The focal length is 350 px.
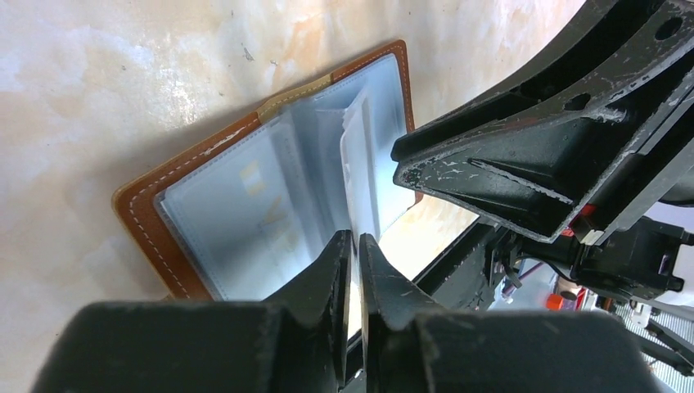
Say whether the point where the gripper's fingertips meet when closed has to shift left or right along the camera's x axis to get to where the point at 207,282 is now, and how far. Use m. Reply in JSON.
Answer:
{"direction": "left", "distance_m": 0.056}

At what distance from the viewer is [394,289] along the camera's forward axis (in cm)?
8.6

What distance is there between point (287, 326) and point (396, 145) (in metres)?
0.153

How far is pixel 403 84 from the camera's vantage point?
0.201 metres

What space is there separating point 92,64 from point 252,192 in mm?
65

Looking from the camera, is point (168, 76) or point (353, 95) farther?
point (353, 95)

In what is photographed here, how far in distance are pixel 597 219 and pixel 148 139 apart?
184 millimetres

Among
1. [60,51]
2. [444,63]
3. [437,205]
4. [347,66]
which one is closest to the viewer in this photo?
[60,51]

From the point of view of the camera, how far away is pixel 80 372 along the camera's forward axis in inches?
1.16

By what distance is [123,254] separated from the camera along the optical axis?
0.379ft

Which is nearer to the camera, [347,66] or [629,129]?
[629,129]

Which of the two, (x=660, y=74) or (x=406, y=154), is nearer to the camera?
(x=660, y=74)

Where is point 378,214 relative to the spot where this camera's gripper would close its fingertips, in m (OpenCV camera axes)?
(0.014, -0.009, 0.048)

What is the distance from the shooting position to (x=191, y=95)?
11.9cm

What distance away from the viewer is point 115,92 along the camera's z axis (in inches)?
4.06

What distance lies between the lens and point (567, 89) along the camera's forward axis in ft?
0.459

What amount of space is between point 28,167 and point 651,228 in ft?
1.504

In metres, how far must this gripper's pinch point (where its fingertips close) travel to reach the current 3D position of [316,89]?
0.069

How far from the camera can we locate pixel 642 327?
1119 mm

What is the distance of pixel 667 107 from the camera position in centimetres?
12.5

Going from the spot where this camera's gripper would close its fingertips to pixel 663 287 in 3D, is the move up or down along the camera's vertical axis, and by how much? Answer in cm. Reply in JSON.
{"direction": "down", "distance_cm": 6.5}

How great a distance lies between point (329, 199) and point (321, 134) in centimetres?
3.1

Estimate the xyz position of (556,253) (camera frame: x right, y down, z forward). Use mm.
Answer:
(235, 66, 405)

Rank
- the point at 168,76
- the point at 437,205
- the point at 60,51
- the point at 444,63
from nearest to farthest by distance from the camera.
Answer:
the point at 60,51
the point at 168,76
the point at 444,63
the point at 437,205

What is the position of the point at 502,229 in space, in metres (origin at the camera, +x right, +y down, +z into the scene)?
(0.171, 0.038, 0.404)

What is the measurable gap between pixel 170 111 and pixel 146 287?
62 mm

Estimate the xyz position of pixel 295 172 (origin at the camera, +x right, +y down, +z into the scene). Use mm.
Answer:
(-25, -10, 154)
